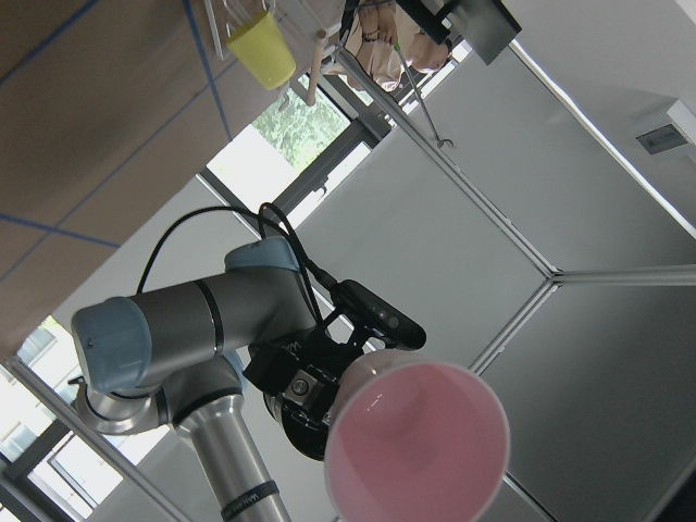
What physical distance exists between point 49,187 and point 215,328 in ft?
1.538

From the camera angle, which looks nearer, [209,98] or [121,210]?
[209,98]

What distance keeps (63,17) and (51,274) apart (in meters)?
0.686

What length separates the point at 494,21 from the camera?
98.3cm

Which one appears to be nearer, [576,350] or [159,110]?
[159,110]

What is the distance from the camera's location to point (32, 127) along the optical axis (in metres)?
0.635

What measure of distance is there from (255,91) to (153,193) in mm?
333

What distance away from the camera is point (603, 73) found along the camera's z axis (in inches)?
97.90

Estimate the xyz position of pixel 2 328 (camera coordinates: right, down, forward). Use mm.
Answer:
(-742, 139, 1081)

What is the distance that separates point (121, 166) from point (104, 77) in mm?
279

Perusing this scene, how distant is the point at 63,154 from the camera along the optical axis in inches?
29.28

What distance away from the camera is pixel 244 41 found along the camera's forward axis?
2.197ft

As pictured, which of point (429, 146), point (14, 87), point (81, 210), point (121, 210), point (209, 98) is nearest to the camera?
point (14, 87)

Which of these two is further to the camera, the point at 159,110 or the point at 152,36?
the point at 159,110

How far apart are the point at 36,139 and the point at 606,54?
2517 millimetres

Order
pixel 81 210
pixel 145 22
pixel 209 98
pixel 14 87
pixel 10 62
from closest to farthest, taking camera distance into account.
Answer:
pixel 10 62, pixel 14 87, pixel 145 22, pixel 81 210, pixel 209 98

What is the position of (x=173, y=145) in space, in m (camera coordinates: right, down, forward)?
(-0.361, -0.245, 1.043)

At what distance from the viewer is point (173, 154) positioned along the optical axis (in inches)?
42.75

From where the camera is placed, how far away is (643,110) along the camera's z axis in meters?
2.468

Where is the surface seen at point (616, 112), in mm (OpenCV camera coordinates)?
(1384, -784, 2612)

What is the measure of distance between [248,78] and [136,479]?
39.88 inches

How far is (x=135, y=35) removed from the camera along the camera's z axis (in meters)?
0.655

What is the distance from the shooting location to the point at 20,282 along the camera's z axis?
96.5cm
